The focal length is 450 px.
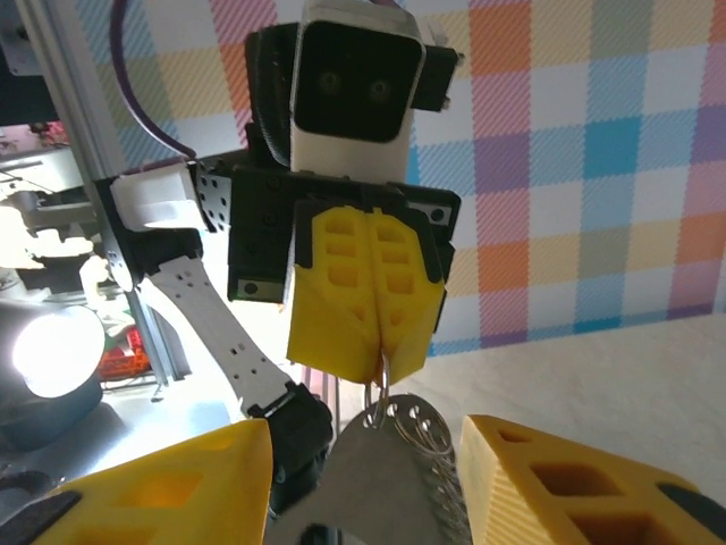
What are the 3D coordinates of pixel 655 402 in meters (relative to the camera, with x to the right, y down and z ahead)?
(0.393, 0.170, 0.584)

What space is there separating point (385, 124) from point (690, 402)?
0.627 m

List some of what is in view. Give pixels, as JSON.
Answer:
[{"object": "keyring", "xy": [385, 377]}, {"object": "keys", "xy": [396, 476]}]

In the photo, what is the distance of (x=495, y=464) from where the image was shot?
0.070 meters

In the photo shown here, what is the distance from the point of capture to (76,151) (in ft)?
2.069

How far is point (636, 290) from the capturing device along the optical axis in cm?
79.4

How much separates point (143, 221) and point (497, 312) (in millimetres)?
597

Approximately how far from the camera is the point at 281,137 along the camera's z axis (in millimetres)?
240

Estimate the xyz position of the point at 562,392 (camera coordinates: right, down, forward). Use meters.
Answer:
(0.289, 0.167, 0.627)

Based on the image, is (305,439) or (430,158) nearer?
(305,439)

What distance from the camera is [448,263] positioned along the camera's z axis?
0.211m

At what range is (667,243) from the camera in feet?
2.501

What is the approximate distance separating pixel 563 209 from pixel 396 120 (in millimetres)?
645

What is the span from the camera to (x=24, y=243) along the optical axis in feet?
2.947

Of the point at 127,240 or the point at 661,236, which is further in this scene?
the point at 661,236

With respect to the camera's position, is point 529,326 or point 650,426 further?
point 529,326

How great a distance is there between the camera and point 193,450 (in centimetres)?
7.6

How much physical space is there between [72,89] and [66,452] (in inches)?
20.35
